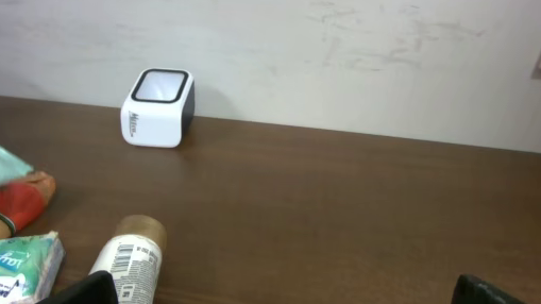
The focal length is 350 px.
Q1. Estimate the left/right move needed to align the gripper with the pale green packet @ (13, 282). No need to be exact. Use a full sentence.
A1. The TCP must translate sideways to align with the pale green packet @ (13, 282), by 21 centimetres to the left.

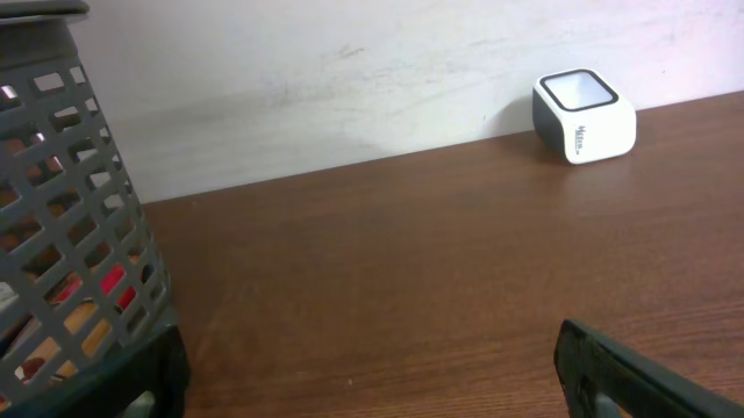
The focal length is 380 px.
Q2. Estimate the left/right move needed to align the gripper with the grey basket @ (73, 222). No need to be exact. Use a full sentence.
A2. The TCP must translate sideways to align with the grey basket @ (73, 222), by 21 centimetres to the left.

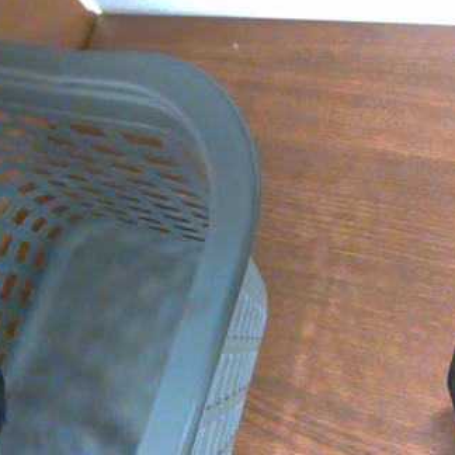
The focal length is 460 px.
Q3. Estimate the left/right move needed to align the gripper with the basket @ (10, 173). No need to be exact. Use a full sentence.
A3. The TCP must translate sideways to align with the basket @ (10, 173), by 18 centimetres to the left.

